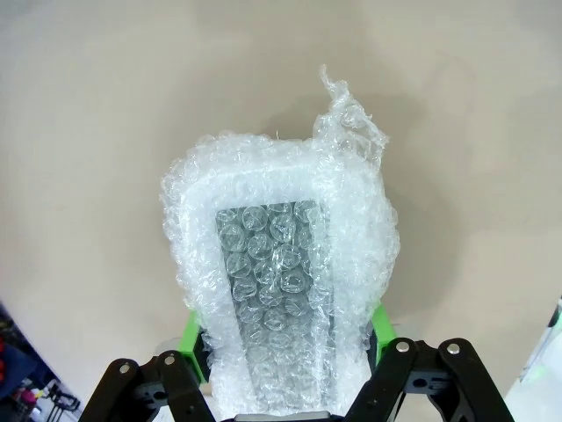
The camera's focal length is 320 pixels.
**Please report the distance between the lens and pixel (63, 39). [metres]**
0.131

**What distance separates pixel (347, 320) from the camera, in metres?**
0.119

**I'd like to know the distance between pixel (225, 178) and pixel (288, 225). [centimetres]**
2.7

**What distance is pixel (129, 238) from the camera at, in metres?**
0.193

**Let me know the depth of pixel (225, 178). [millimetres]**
106

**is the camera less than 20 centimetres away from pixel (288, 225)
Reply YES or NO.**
YES.

